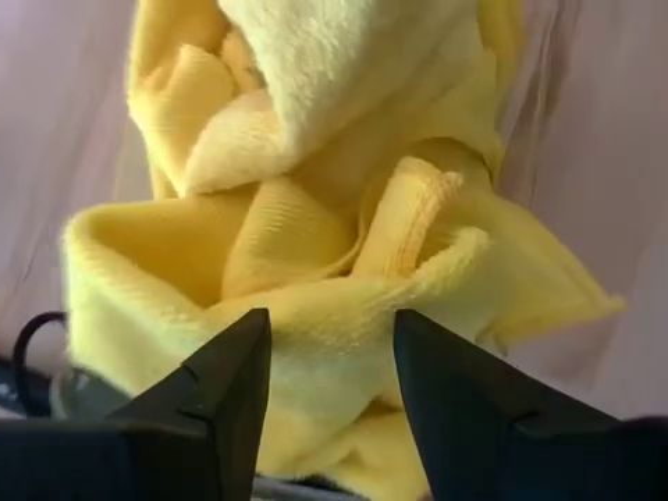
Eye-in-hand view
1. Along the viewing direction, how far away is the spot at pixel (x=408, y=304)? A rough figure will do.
Roughly 0.11 metres.
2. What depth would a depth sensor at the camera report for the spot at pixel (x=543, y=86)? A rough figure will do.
Roughly 0.27 metres.
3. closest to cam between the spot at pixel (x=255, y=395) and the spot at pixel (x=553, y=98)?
The spot at pixel (x=255, y=395).
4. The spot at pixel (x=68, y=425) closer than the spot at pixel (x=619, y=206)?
Yes.
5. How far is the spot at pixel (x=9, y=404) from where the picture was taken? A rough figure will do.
Roughly 0.25 metres.
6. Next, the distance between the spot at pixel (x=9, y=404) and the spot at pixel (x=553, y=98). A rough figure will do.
Roughly 0.37 metres.
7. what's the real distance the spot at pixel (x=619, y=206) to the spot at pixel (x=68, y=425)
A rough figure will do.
Roughly 0.30 metres.
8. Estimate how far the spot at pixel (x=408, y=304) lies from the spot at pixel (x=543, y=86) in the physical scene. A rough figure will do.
Roughly 0.22 metres.
